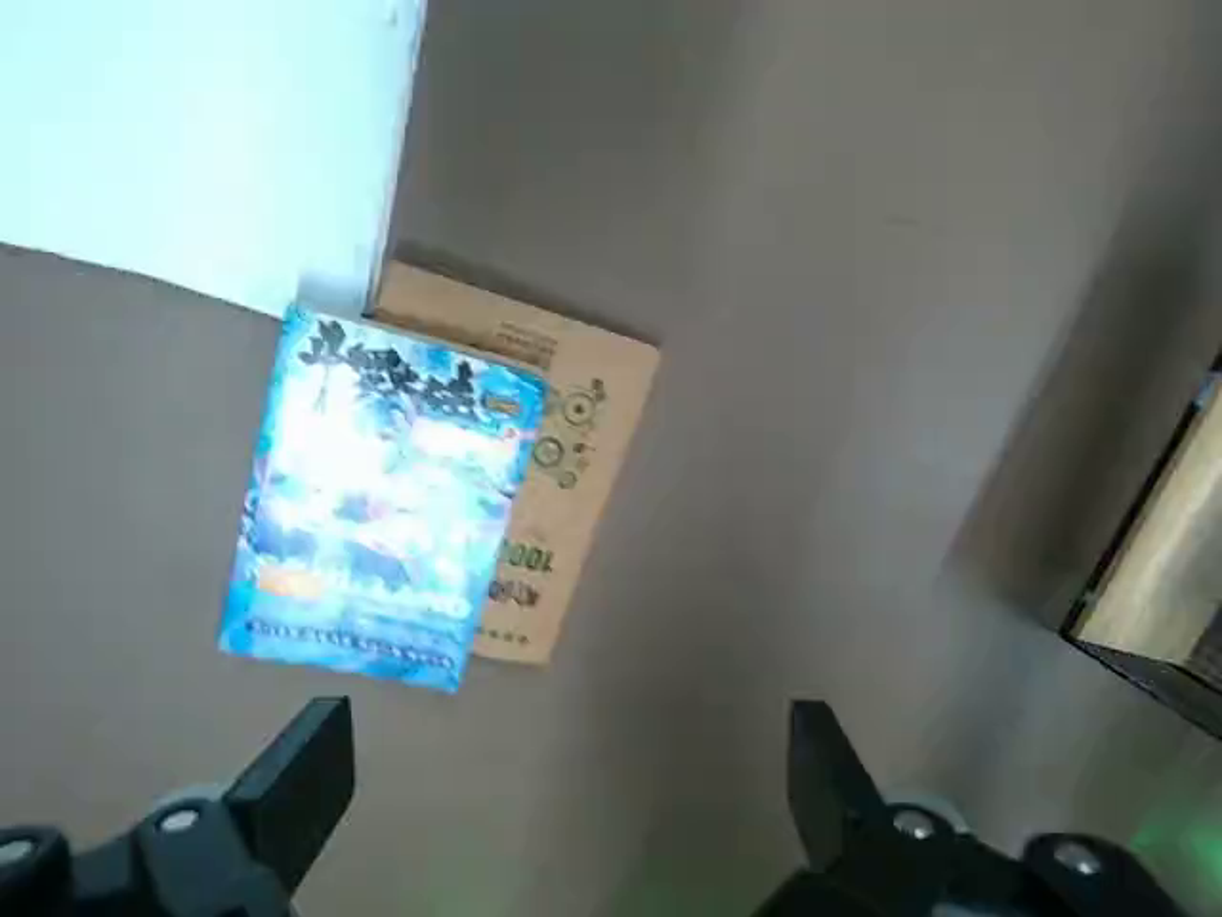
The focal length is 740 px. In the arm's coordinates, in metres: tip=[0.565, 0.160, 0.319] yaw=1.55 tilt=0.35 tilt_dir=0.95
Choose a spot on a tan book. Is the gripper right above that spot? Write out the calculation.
Tan book: pixel (573, 428)
Spot straight below the gripper: (462, 406)
Offset right in the picture: about 0.069 m
Offset up in the picture: about -0.026 m
Picture right, in the arm's axes = (cos(yaw), sin(yaw)) = (cos(1.55), sin(1.55)) = (0.021, 1.000)
Picture up, in the arm's axes = (-sin(yaw), cos(yaw)) = (-1.000, 0.021)
Move = offset right * picture right + offset up * picture up = 0.069 * (0.021, 1.000) + (-0.026) * (-1.000, 0.021) = (0.027, 0.068) m
Target = tip + move = (0.565, 0.160) + (0.027, 0.068) = (0.592, 0.228) m
Length of the move = sqrt(0.027^2 + 0.068^2) = 0.073 m
Lined up (within 0.02 m)? 0.073 >= 0.02, so no
